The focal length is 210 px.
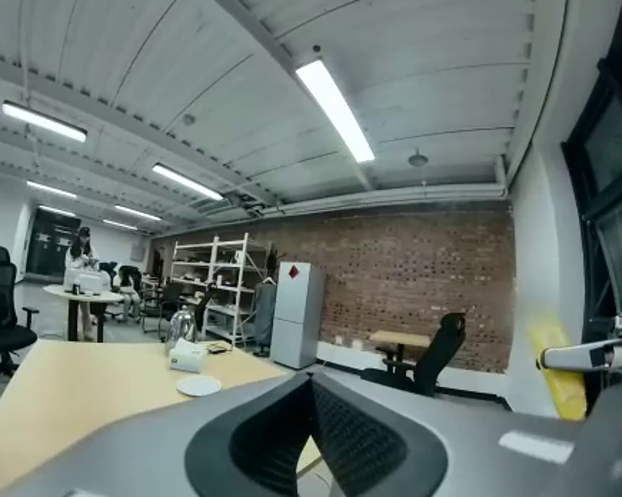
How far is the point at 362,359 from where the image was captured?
2.774 meters

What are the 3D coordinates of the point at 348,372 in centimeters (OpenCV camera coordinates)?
(55.4, 180.1, 281.7)

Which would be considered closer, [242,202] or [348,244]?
[348,244]

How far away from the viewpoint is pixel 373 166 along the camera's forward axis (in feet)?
9.101

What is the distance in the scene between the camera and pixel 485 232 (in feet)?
7.730

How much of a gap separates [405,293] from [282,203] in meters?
2.754

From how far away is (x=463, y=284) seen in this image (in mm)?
2359

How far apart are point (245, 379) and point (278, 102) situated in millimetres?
2275

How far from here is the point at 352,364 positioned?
2817 millimetres

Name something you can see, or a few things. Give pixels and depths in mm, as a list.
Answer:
- brick wall (409, 284): 2714 mm

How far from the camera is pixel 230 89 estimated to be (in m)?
1.744

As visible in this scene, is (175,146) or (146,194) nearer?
(175,146)

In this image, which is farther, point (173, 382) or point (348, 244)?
point (348, 244)

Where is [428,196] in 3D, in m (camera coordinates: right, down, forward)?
(1.476, -0.681, 2.536)

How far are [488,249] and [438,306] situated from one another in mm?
978

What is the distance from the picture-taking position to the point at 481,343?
2083 millimetres

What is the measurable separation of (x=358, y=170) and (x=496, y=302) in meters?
2.374

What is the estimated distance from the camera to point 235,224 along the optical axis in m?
4.780
